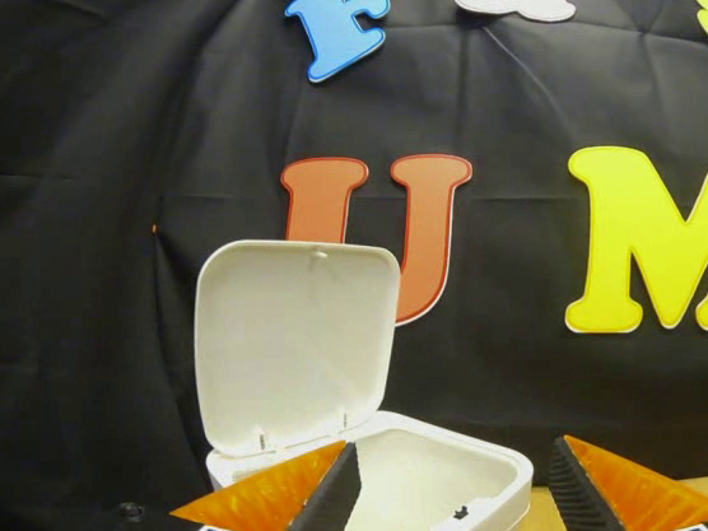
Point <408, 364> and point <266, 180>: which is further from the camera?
point <266, 180>
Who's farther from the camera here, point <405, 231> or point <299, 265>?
point <405, 231>
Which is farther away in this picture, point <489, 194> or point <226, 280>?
point <489, 194>
